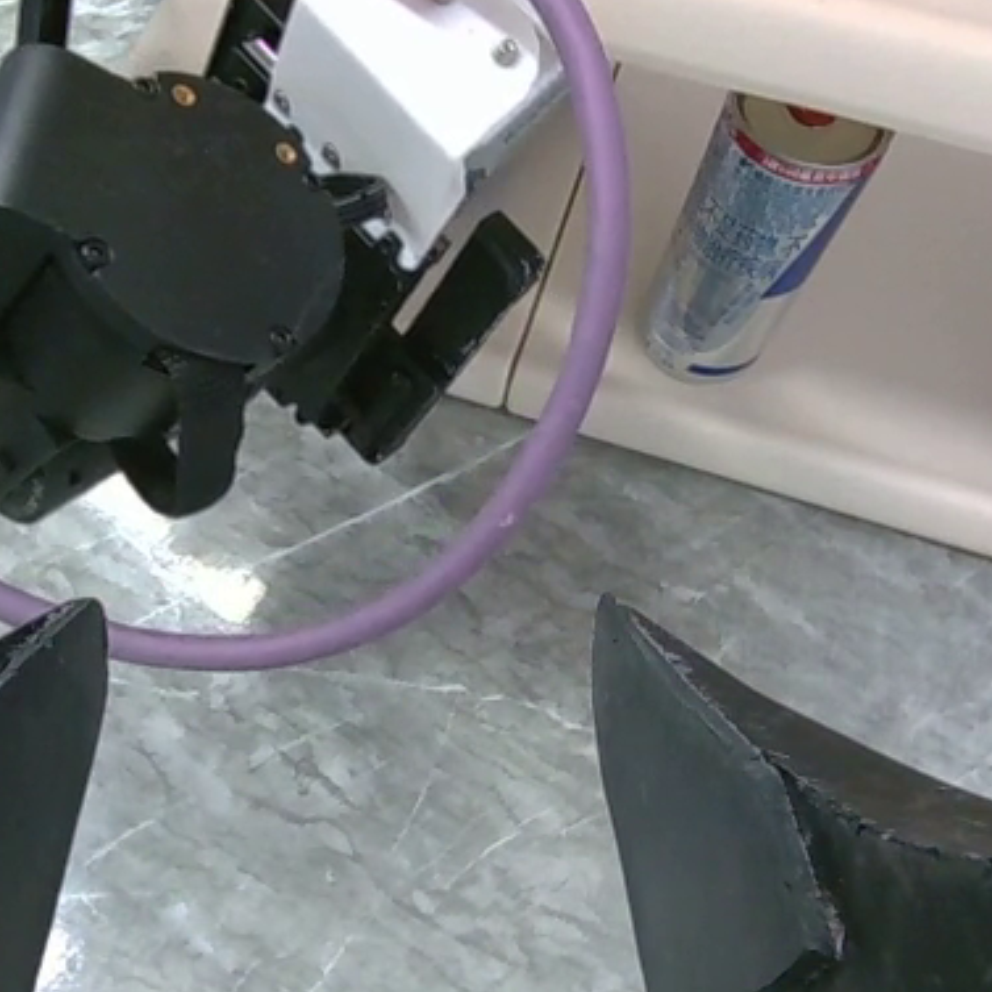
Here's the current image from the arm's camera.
(1) Is the can @ (785,172) left or right of the gripper, and by how much? Report lengths in centimetres. Return JSON. Positive means right.
Solution: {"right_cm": 12.9}
(2) How much approach distance remains between the fingertips and the can @ (785,172)? Report lengths in centimetres. Return JSON.
Solution: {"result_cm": 20.2}
